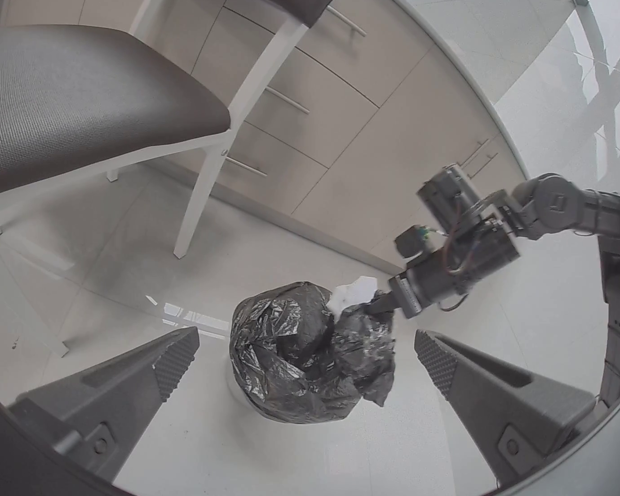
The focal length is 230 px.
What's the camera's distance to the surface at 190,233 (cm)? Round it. 52 centimeters or so.
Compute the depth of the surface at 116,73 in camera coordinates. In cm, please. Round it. Around 17 centimeters.
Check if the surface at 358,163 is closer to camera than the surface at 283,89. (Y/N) N
